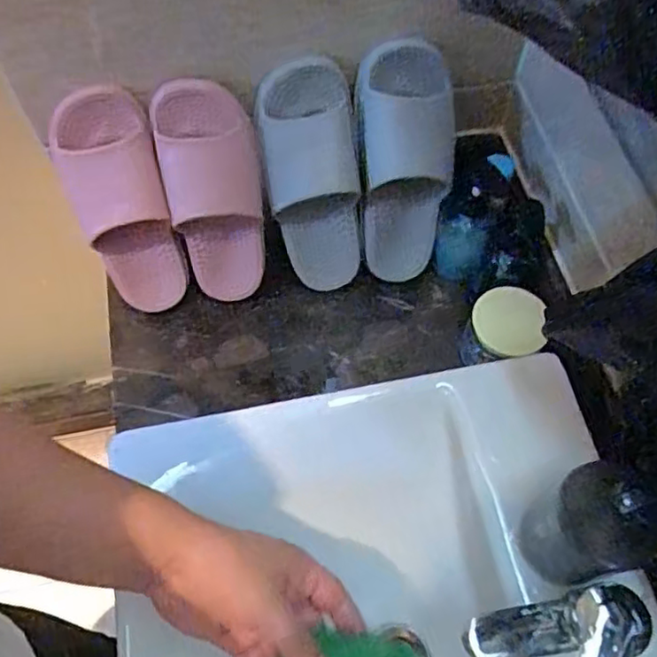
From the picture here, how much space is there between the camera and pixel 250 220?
684 millimetres

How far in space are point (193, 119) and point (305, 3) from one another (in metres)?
0.16

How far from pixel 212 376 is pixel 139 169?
0.827 ft

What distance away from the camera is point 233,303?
787mm

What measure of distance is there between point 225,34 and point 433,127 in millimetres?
254

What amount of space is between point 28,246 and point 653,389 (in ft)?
1.97

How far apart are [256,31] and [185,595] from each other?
511 millimetres

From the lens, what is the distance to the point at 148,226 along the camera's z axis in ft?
2.18

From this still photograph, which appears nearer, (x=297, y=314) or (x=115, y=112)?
(x=115, y=112)

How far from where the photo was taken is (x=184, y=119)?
64.7cm

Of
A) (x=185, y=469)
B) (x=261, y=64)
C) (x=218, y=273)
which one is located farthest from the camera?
(x=218, y=273)

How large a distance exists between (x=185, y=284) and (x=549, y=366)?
41.7 centimetres

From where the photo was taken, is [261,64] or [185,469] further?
[261,64]

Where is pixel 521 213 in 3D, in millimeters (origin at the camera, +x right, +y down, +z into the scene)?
(214, -128, 712)

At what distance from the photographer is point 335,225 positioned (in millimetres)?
752

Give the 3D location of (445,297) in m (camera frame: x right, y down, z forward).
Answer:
(0.143, -0.038, 0.781)

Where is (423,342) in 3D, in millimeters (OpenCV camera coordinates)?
(115, 17, 772)

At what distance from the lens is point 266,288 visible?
2.593ft

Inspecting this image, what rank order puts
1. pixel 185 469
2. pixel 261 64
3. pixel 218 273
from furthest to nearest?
1. pixel 218 273
2. pixel 261 64
3. pixel 185 469

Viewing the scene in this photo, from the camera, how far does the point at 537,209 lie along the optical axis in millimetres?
702

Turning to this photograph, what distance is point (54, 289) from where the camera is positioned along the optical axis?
0.71m

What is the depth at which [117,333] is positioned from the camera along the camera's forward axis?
0.77m

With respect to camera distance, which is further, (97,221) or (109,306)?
(109,306)
